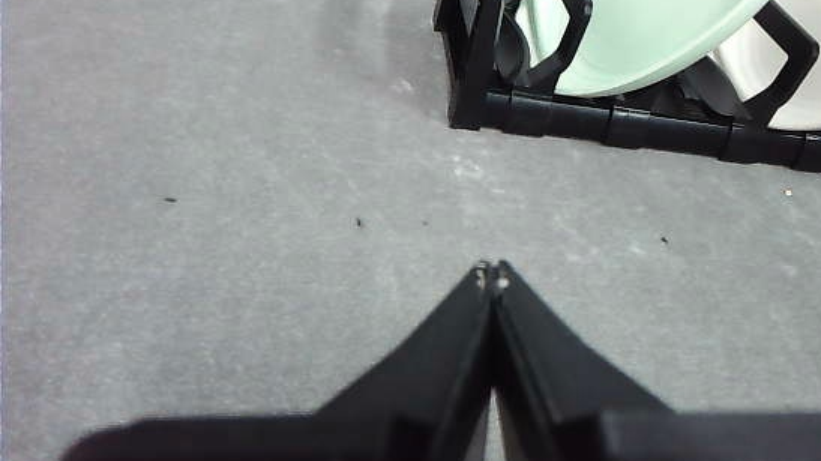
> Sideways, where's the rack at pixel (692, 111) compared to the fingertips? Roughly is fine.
Right: 12 centimetres.
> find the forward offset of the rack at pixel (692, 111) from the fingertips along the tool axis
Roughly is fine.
28 centimetres.
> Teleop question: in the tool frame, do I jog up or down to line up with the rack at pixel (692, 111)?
Down.
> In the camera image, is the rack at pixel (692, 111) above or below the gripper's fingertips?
Above.
